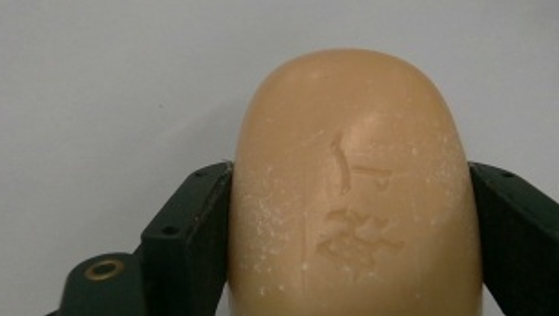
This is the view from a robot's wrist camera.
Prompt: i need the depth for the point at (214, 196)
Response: 8.2 cm from the camera.

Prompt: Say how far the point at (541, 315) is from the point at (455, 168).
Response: About 3.1 cm apart.

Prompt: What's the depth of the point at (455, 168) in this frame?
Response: That's 8.2 cm.

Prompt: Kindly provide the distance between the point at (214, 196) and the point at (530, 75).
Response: About 15.5 cm, straight-line.

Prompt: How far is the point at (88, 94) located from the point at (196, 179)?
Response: Estimated: 10.3 cm.

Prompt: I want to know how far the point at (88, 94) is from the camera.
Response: It's about 16.8 cm away.

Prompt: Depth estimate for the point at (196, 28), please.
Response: It's roughly 18.3 cm from the lens.

